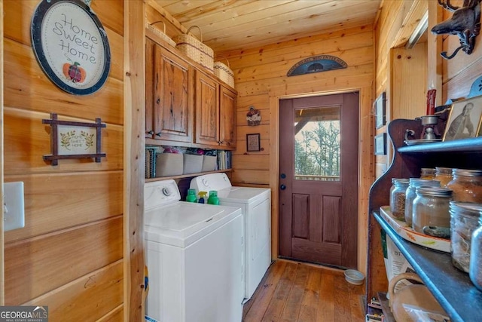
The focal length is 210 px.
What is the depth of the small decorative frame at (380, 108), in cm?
183.7
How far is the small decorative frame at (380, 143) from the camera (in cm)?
179.6
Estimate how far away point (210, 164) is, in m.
2.379
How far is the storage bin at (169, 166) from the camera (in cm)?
180.3
